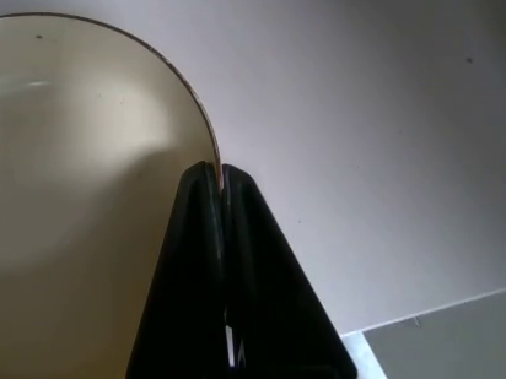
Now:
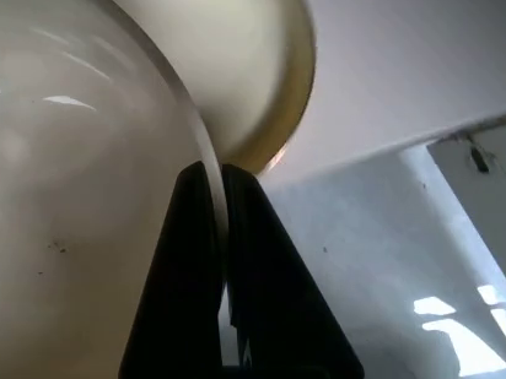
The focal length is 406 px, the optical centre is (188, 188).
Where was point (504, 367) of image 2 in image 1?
out of view
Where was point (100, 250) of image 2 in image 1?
out of view
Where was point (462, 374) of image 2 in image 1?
out of view
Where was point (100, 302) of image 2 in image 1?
out of view
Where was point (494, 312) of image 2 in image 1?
out of view
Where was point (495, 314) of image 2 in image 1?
out of view
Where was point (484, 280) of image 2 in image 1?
out of view
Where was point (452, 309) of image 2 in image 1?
out of view
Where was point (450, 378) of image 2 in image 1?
out of view
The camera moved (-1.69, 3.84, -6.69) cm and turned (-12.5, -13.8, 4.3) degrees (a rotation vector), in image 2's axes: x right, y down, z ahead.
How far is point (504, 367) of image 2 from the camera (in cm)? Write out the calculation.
Match in image 1: out of view, so can't triangulate
Estimated depth ≈ 53.8 cm
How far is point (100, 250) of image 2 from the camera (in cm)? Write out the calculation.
Match in image 1: out of view, so can't triangulate
Estimated depth ≈ 17.4 cm
